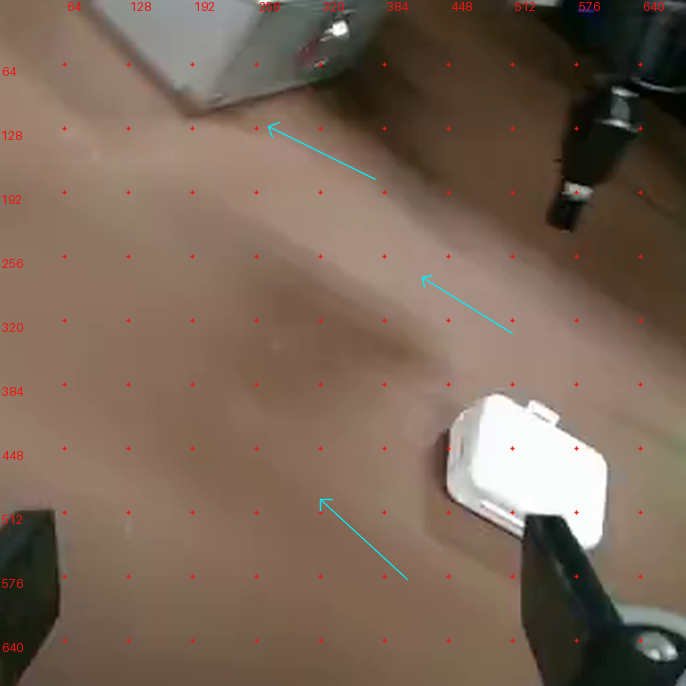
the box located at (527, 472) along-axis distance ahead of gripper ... 35 centimeters
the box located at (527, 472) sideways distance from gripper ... right by 13 centimeters
